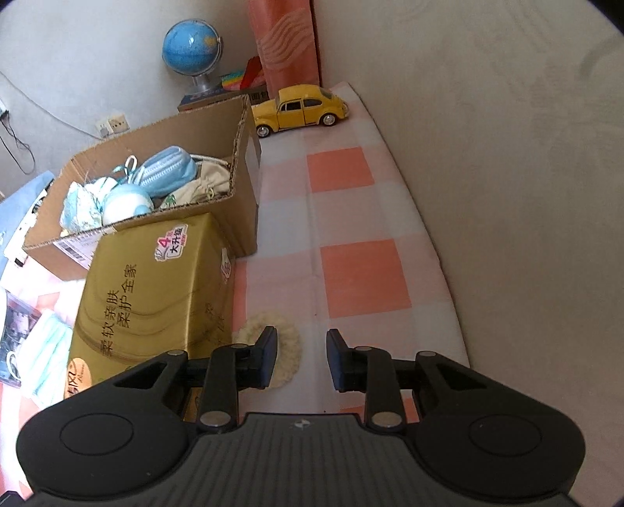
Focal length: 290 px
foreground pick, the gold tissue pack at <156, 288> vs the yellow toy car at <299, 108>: The gold tissue pack.
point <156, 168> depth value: 0.224 m.
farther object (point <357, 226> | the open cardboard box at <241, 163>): Point <357, 226>.
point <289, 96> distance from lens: 0.276 m.
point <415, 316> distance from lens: 0.176 m.
